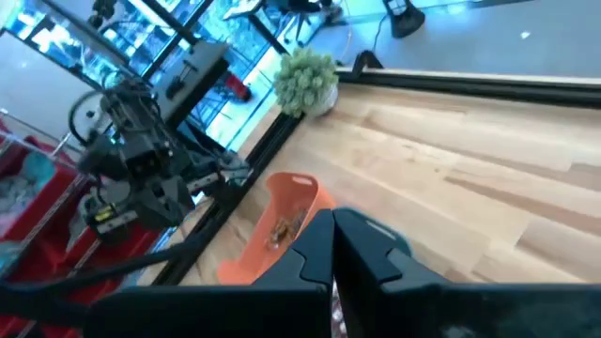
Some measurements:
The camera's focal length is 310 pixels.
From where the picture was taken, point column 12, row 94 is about 7.2 ft away.
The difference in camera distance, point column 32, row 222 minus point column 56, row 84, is -1.6 ft.
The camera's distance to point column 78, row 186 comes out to 6.4 ft.
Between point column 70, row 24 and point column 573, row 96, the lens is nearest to point column 573, row 96.
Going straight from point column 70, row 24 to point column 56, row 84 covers 6.2 ft.
